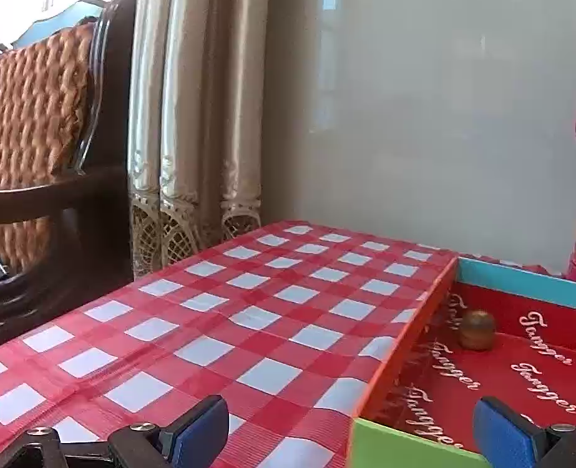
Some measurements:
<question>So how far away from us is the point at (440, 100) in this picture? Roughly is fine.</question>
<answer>The camera is 58 cm from the point at (440, 100).</answer>
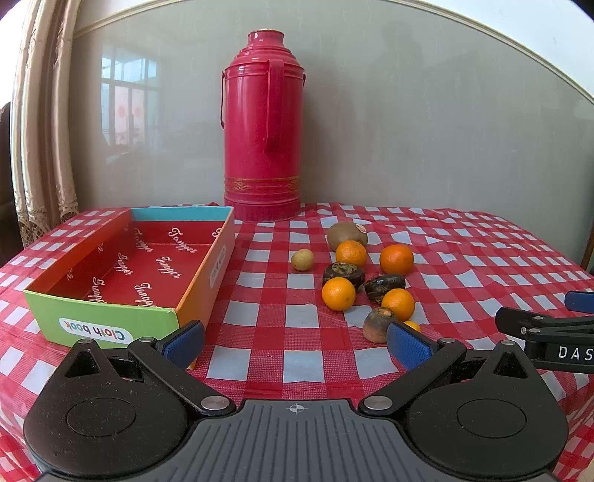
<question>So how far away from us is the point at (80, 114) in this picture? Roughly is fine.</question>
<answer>The camera is 49 cm from the point at (80, 114).</answer>
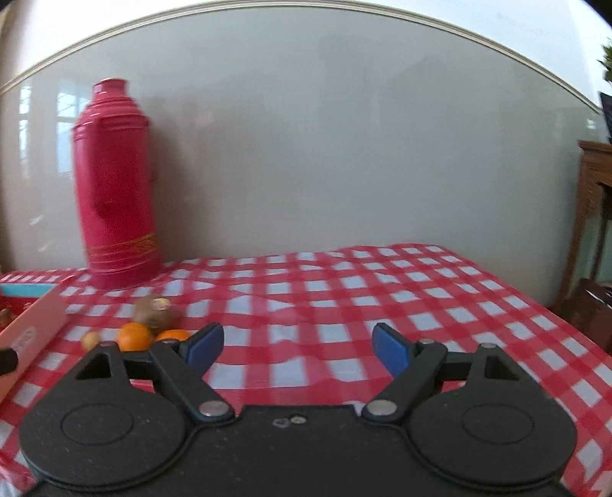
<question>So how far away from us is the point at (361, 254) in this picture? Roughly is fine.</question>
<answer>The camera is 53 cm from the point at (361, 254).</answer>
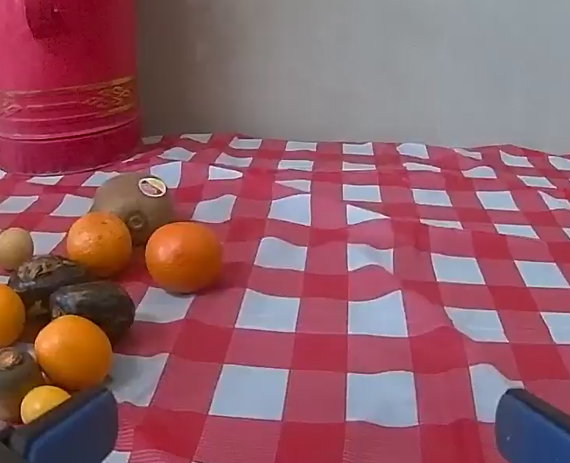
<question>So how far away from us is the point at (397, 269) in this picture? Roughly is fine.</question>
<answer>The camera is 34 cm from the point at (397, 269).</answer>
